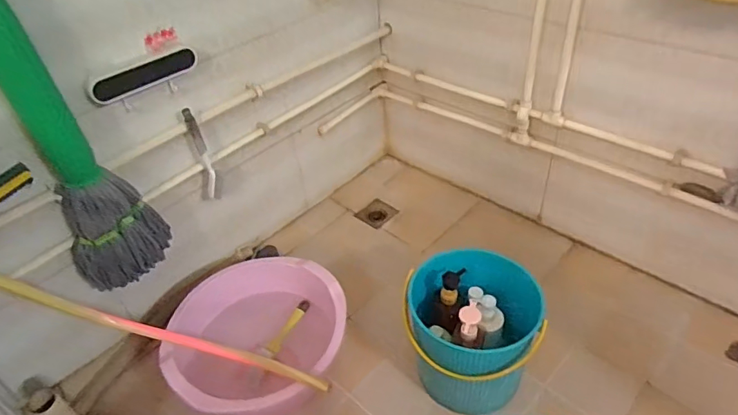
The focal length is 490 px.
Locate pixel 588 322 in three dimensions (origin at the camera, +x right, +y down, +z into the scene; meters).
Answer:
(0.539, 0.282, 1.227)

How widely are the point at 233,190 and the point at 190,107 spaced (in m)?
0.292

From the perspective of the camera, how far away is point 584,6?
41.29 inches

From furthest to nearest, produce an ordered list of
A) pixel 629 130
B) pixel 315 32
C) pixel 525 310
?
pixel 315 32, pixel 629 130, pixel 525 310

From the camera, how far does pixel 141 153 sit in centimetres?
106.3

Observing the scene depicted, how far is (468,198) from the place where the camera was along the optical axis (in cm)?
160.9

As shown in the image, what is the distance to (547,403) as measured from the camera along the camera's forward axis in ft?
3.406

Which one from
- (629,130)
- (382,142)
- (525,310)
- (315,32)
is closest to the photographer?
(525,310)

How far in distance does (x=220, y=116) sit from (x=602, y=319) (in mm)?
1050

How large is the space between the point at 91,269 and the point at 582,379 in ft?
3.524

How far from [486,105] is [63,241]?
105.6 cm

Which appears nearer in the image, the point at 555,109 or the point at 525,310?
the point at 525,310

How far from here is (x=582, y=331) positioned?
1.218 meters

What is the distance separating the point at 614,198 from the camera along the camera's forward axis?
1.252 m

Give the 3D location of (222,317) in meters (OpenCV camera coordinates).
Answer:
(-0.348, 0.259, 1.146)

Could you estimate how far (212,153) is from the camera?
1.158m

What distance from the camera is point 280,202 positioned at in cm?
146.0

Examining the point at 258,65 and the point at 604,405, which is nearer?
the point at 604,405

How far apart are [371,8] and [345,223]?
66.5cm

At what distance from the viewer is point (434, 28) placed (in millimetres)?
1394

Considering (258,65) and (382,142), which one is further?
(382,142)

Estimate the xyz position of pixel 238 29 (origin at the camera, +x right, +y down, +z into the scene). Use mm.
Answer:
(-303, -413, 1113)

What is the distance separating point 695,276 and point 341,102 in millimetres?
1033
